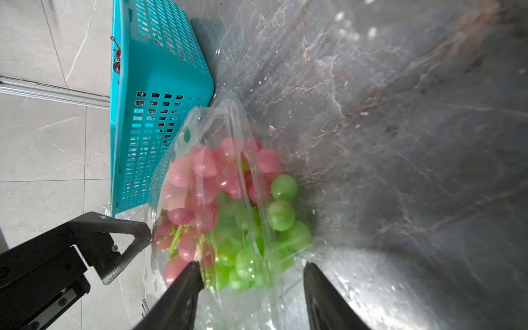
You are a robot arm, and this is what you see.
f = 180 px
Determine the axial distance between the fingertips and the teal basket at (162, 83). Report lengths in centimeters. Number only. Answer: 14.6
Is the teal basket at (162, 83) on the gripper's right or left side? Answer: left
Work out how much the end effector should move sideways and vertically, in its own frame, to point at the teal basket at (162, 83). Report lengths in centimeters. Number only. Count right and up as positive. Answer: -9.8, 7.3
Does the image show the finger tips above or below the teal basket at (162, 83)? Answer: below
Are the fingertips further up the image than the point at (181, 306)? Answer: yes
